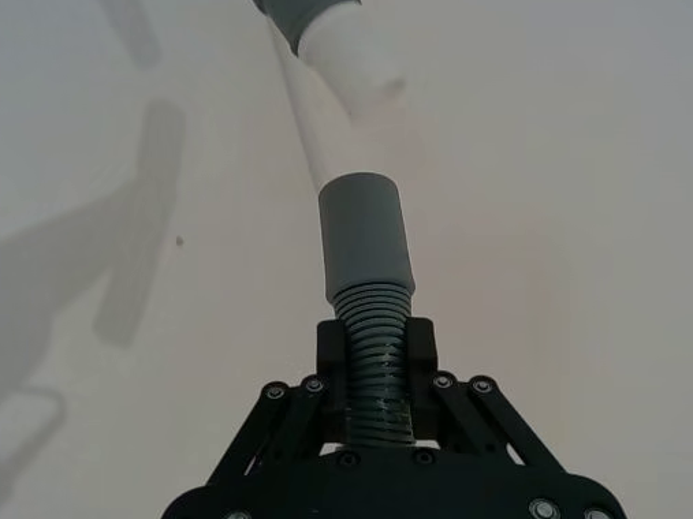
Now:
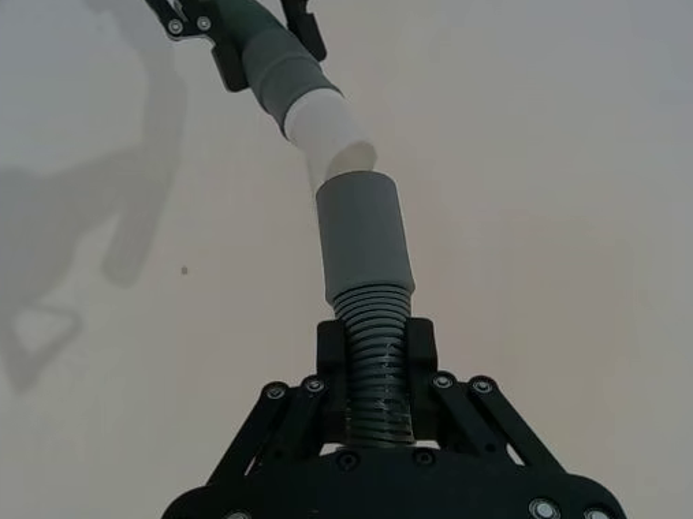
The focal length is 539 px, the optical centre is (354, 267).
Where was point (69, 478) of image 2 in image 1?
[79, 484]
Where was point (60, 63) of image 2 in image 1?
[5, 10]
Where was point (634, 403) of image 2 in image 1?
[681, 330]
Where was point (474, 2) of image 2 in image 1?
out of view
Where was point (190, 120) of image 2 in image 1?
[164, 73]
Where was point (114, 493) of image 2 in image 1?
[133, 495]
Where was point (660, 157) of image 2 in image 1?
[683, 60]
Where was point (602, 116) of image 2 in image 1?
[615, 23]
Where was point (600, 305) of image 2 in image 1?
[633, 229]
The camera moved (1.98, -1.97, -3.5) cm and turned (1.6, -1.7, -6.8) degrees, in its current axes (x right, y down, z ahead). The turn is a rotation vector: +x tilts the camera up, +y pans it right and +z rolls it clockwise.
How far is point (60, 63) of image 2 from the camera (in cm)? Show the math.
Same point in image 1: (5, 10)
Lens distortion: small
Corrected for the turn = (5, 10) rotated by (-1.6, 1.7, 6.8) degrees = (62, -5)
Parallax in y = -5 - 63 = -68 px
Pixels from centre = -5 - 267 = -272 px
Depth = (focal length × move down - pixels from centre × move ahead) / parallax = (539 × (-1.97) - (-272) × (-3.5)) / (-68) = (-1061.83 - 952) / (-68) = -2013.83 / (-68) = 29.6 cm
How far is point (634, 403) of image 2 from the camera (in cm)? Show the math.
Same point in image 1: (681, 330)
Lens distortion: small
Corrected for the turn = (681, 330) rotated by (-1.6, 1.7, 6.8) degrees = (694, 387)
Parallax in x = 694 - 634 = 60 px
Pixels from centre = 694 - 354 = 340 px
Depth = (focal length × move right - pixels from centre × move ahead) / parallax = (539 × 1.98 - 340 × (-3.5)) / 60 = (1067.22 - (-1190)) / 60 = 2257.22 / 60 = 37.6 cm
